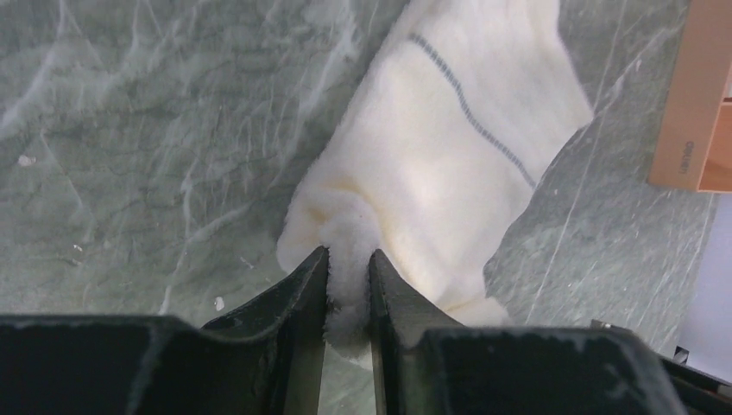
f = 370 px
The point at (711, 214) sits 0.537 m from the camera.
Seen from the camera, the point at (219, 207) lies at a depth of 0.161 m.
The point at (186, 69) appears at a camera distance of 0.142 m.
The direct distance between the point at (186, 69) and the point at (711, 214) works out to 0.699 m.
